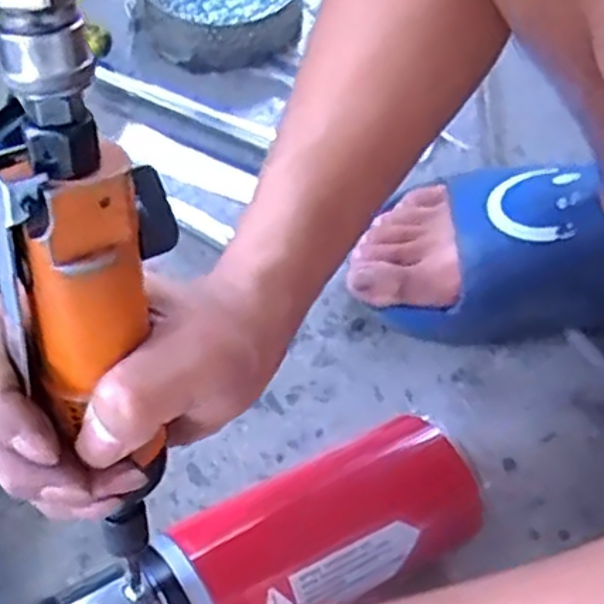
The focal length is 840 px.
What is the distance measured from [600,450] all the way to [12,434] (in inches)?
15.66

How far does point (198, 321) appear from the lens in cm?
26.7

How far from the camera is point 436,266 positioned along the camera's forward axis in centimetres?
55.2

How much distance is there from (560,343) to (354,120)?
0.275 meters

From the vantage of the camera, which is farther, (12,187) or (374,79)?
(374,79)

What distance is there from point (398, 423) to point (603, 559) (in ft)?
0.478

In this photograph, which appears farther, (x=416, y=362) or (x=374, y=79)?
(x=416, y=362)

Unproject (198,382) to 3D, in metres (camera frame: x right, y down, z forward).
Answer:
(-0.032, 0.025, 0.257)

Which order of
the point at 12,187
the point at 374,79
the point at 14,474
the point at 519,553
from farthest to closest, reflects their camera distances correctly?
the point at 519,553 → the point at 374,79 → the point at 14,474 → the point at 12,187

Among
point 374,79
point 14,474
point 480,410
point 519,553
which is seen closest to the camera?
point 14,474

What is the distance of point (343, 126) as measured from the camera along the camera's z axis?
354 millimetres

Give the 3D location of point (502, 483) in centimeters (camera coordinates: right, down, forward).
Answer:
(12.1, 11.1, 51.3)

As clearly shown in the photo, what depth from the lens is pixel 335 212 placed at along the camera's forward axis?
34.9 cm

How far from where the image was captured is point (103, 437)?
0.255 meters

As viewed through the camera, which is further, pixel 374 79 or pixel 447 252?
pixel 447 252

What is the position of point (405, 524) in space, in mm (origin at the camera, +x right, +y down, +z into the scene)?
(50, 109, 406)

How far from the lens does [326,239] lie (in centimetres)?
34.5

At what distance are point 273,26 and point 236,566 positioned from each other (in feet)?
1.517

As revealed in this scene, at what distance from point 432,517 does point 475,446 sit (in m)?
0.109

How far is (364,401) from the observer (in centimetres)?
52.8

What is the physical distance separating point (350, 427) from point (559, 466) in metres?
0.131

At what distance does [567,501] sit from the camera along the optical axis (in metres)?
0.510

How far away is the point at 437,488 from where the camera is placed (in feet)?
1.421
